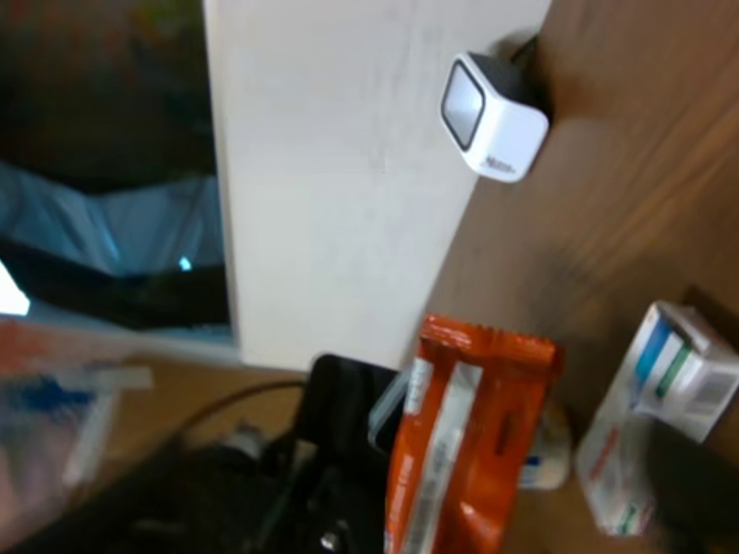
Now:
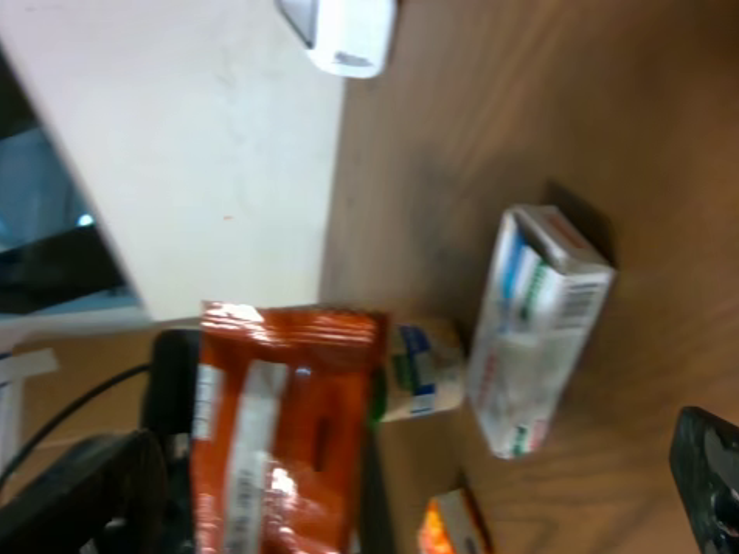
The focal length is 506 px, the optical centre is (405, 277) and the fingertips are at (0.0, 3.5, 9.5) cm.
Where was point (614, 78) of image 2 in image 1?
out of view
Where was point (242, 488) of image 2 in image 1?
[438, 456]
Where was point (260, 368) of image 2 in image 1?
[462, 368]
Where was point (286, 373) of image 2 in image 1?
[482, 374]
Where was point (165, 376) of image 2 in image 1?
[316, 392]
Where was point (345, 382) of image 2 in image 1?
[527, 388]
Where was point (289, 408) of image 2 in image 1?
[482, 400]
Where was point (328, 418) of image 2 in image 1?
[512, 413]
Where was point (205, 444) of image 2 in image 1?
[412, 418]
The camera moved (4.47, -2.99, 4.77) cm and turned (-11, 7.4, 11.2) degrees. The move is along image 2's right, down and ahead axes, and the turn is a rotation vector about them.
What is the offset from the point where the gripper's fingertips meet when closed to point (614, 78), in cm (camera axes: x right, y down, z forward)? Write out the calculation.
In image 1: out of view, so can't triangulate
Estimated depth ≈ 18.7 cm
Right of the camera = (x - centre x) × depth / focal length = (614 - 405) × 18.7 / 506 = 7.7 cm
Down from the camera = (y - centre y) × depth / focal length = (78 - 277) × 18.7 / 506 = -7.4 cm
From the fingertips = (right, down, depth) - fingertips = (7.7, -7.4, 18.7) - (0.0, 3.5, 9.5) = (7.7, -10.9, 9.2) cm
Between the fingers? no
